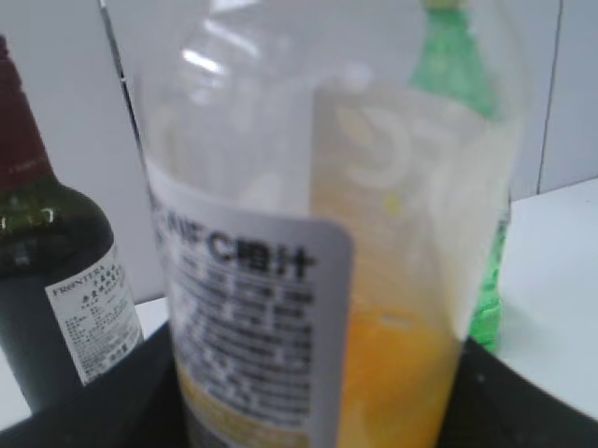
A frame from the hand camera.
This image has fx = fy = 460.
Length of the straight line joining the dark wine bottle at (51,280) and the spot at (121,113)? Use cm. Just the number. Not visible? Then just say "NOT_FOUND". 19.1
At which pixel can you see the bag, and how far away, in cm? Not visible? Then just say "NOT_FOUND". NOT_FOUND
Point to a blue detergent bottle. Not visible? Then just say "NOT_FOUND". NOT_FOUND
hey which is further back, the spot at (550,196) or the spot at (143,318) spot at (550,196)
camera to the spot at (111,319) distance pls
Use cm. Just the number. 20.5
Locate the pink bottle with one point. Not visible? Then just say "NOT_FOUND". NOT_FOUND
